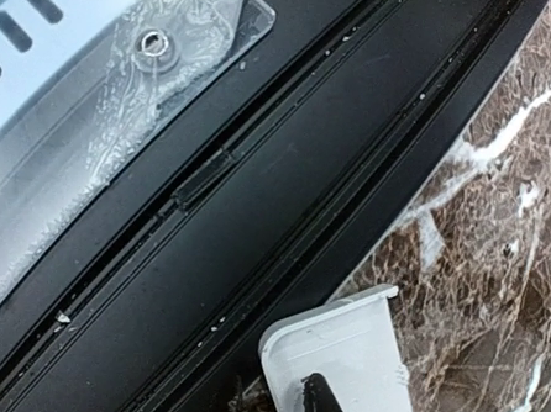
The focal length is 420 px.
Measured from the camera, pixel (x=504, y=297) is 0.12 m away.
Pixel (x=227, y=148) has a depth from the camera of 0.10 m.
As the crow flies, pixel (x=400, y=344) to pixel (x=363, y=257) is 0.03 m.
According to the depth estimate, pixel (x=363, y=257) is 0.11 m from the camera.
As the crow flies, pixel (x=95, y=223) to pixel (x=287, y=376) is 0.06 m.
